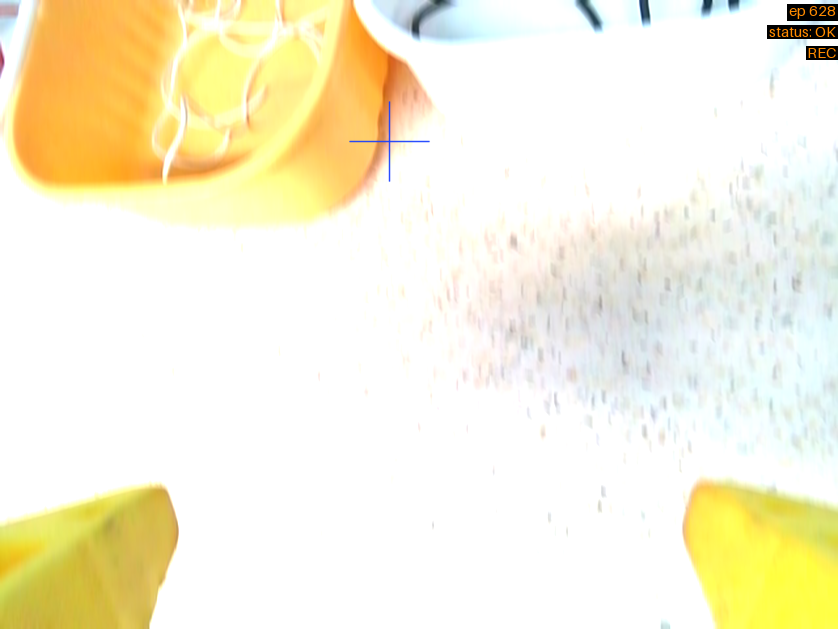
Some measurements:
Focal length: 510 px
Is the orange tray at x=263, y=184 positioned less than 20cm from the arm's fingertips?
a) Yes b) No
a)
